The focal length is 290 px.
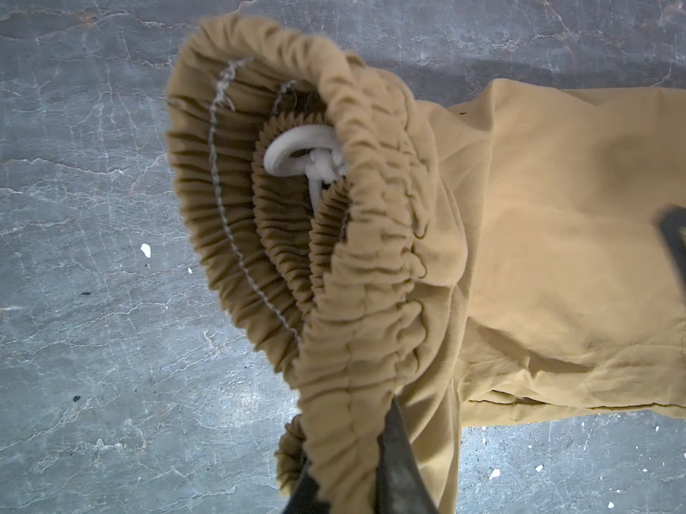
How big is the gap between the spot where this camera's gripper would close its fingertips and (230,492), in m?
0.24

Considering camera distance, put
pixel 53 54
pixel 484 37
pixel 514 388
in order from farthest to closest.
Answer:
pixel 514 388, pixel 484 37, pixel 53 54

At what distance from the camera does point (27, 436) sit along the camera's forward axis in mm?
240

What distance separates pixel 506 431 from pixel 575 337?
112 mm

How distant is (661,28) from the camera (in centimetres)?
26.2

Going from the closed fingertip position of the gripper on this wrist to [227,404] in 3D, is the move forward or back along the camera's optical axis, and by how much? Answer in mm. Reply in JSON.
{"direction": "forward", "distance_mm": 159}

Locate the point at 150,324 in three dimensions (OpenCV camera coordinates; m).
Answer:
(-0.151, 0.050, 0.241)

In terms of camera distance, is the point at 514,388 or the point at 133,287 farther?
the point at 514,388

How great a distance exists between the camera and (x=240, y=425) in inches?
10.15

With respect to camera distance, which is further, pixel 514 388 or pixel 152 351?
pixel 514 388

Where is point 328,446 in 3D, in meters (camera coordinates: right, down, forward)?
(-0.003, 0.039, 0.065)

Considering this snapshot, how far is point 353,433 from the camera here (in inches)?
2.62

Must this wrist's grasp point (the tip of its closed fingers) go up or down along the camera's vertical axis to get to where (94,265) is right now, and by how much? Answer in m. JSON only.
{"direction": "up", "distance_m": 0.041}

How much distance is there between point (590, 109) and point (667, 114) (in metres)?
0.07

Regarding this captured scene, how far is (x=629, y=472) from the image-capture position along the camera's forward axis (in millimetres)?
316

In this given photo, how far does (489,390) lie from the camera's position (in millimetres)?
266

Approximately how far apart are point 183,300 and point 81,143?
0.421 feet

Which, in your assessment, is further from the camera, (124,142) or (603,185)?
(603,185)

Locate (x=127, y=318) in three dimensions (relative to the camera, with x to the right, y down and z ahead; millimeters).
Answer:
(-166, 45, 239)

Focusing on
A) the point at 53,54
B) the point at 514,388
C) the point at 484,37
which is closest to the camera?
the point at 53,54

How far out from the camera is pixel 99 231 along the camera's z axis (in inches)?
9.02

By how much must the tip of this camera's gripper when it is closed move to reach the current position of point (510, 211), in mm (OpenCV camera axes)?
(146, -86, 154)

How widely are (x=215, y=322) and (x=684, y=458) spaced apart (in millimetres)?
544

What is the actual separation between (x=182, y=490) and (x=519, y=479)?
323mm

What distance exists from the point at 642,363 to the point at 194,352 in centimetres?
42.0

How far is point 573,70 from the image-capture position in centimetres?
25.5

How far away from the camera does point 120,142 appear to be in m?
0.22
